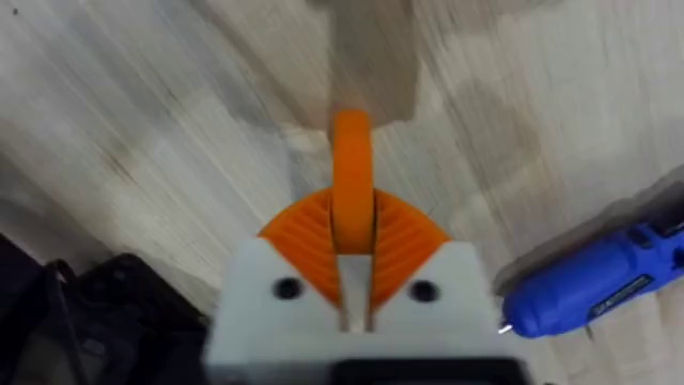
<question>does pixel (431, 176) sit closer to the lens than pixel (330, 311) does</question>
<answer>no</answer>
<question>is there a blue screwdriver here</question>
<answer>yes</answer>
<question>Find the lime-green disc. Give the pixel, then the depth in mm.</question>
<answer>I don't see a lime-green disc.</answer>
